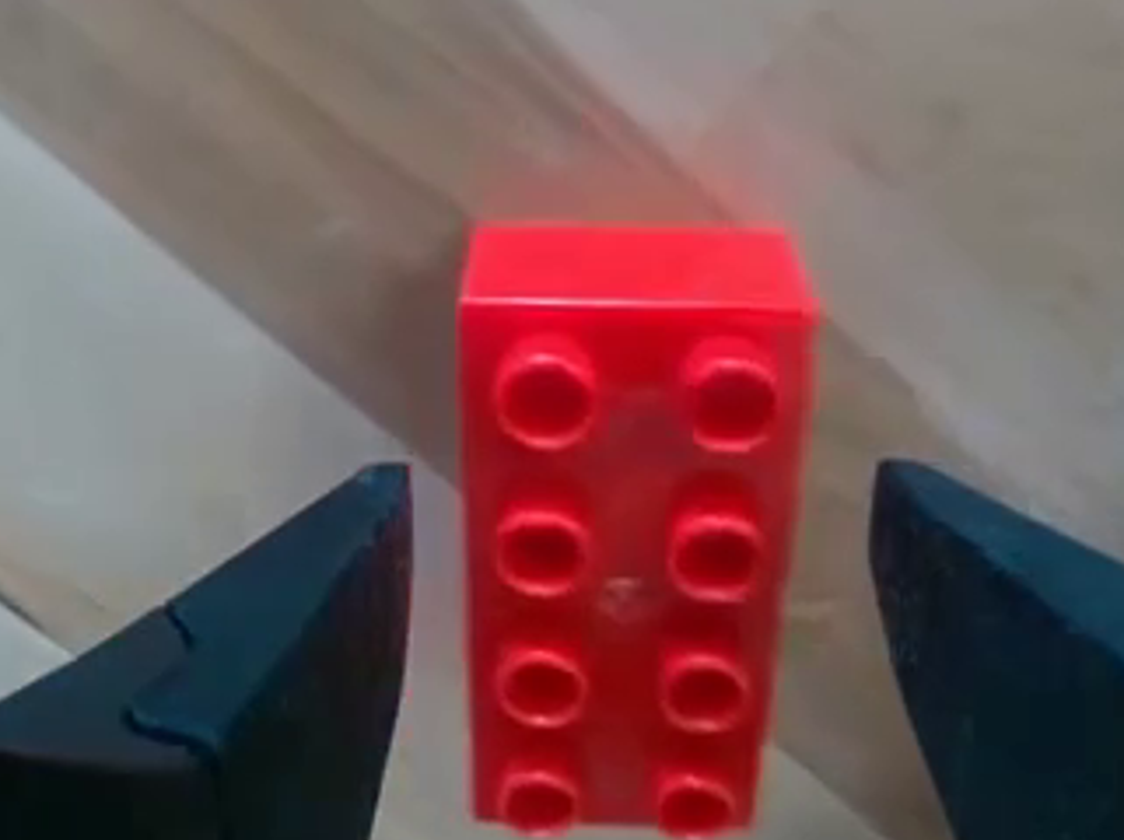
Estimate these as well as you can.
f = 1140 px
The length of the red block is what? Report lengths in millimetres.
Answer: Approximately 64 mm
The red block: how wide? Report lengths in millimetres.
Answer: Approximately 31 mm
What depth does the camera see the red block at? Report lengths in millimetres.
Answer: Approximately 108 mm
